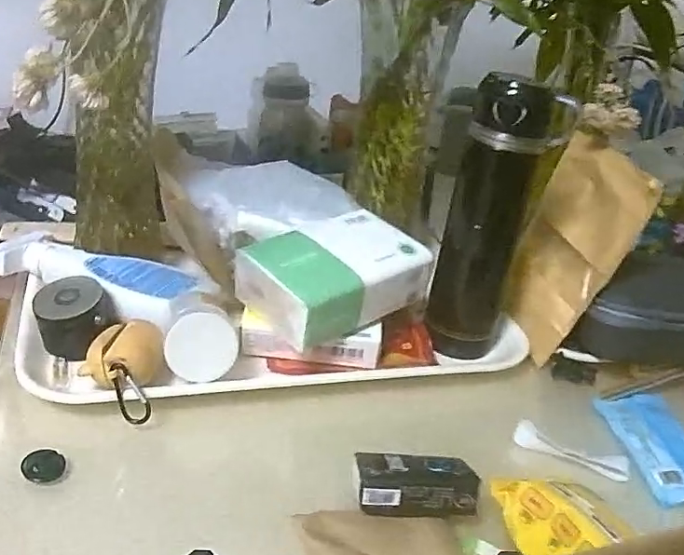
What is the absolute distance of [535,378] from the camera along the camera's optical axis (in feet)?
1.858

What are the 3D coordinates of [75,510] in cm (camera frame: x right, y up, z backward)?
(-16.1, -13.4, -37.2)

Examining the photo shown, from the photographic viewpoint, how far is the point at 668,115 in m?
1.103

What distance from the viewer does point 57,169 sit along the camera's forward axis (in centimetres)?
78.6

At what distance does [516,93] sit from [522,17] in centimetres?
8.9

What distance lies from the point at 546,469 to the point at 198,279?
306mm

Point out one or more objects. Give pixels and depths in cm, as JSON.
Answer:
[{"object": "blue packet", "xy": [660, 448], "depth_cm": 47.5}, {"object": "green-and-white tissue pack", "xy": [329, 272], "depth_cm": 49.7}, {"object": "white tray", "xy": [259, 378], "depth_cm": 48.0}, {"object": "small black carton", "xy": [417, 483], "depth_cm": 38.3}, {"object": "yellow packet", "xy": [549, 514], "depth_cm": 36.3}, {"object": "tall black flask", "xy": [493, 207], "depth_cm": 51.8}]

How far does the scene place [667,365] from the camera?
0.574 meters

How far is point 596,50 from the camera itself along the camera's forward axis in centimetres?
66.9

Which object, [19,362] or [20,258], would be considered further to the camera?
[20,258]

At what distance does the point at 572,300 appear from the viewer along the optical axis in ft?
1.858

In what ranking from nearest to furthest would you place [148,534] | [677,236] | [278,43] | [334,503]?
[148,534]
[334,503]
[677,236]
[278,43]

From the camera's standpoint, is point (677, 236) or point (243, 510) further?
point (677, 236)

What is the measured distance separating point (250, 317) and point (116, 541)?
0.215 m

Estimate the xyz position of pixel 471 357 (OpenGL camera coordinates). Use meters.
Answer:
(0.110, -0.066, -0.573)

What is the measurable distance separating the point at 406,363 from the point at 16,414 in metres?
0.301

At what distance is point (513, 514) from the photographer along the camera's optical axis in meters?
0.368

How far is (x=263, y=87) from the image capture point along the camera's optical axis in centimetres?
94.3
